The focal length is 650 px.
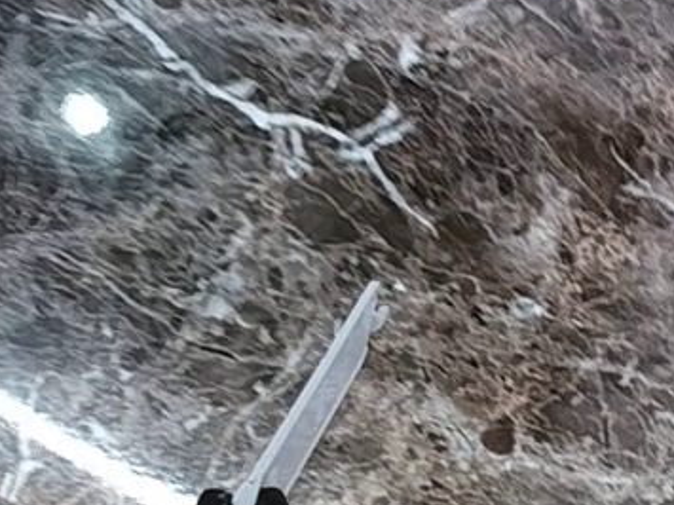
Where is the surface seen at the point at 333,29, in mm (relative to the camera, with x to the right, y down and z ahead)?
(0, -98, 276)

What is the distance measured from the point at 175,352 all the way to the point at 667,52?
0.263m

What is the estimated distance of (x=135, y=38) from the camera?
0.279 meters

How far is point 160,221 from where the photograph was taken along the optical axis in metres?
0.276

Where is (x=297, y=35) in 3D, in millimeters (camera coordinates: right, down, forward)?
(-16, -96, 277)

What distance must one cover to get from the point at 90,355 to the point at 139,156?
93 millimetres

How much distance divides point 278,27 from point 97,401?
0.614ft

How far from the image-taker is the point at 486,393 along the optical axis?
0.885ft

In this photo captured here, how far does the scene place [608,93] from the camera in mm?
271

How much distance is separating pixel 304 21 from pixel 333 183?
0.074 m

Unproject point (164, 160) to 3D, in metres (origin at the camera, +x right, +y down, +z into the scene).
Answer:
(-0.076, -0.040, 0.277)

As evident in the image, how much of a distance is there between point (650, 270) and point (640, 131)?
6.1 centimetres

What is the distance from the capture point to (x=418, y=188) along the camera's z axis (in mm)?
273

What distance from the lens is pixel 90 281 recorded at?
27.6cm

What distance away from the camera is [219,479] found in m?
0.272

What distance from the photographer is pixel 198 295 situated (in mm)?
275

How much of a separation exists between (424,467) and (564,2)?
0.215m

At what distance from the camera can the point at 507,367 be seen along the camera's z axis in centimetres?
27.0
